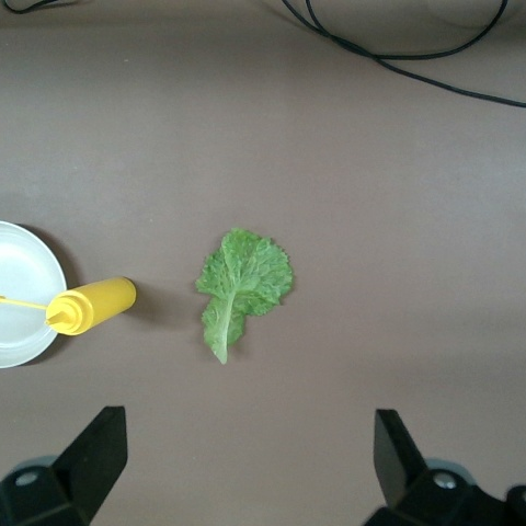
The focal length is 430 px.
### Tap the lettuce leaf located at (247, 276) on its side nearest the yellow squeeze bottle located at (78, 309). Does it scoot left or right as the camera sees it?
right

### If the photo were cut along a vertical line running between the lettuce leaf located at (247, 276) and the yellow squeeze bottle located at (78, 309), which piece would hold the lettuce leaf located at (247, 276), the left or right one?
right

